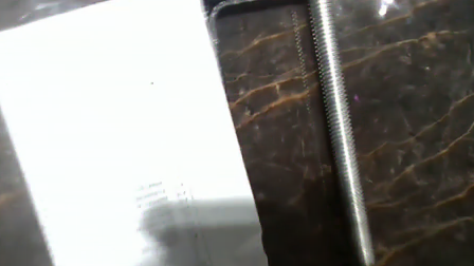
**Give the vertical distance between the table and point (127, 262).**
0.0 centimeters

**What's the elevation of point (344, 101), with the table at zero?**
1.6 centimeters

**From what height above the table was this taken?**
34.6 centimeters

